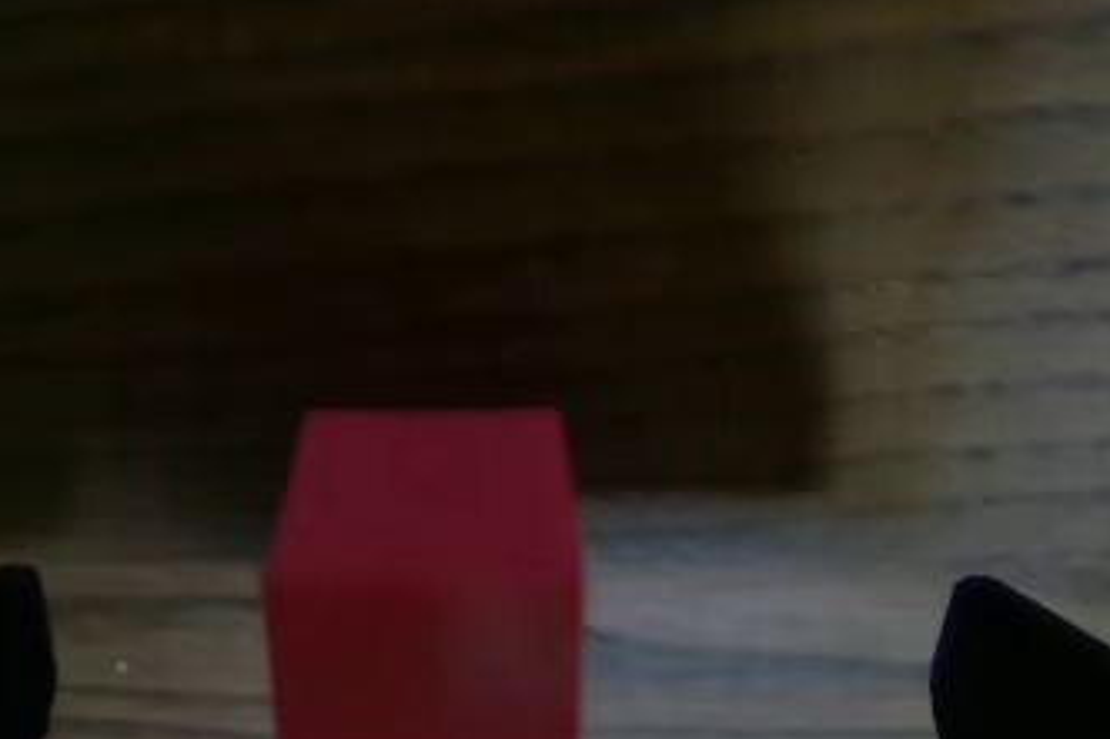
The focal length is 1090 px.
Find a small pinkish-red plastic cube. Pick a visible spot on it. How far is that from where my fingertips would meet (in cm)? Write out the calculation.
Where the fingertips would meet: at (480, 641), depth ~ 9.6 cm
Small pinkish-red plastic cube: at (429, 606), depth ~ 7.9 cm
Forward = object depth - fingertip depth = 7.9 - 9.6 = -1.7 cm
Right of the fingertips ~ -0.4 cm
Down from the fingertips ~ -0.9 cm
Distance = sqrt(forward**2 + right**2 + down**2) = sqrt((-1.7)**2 + (-0.4)**2 + (-0.9)**2) = 2.0 cm
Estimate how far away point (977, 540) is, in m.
0.117
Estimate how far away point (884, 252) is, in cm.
10.8
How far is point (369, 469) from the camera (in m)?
0.091
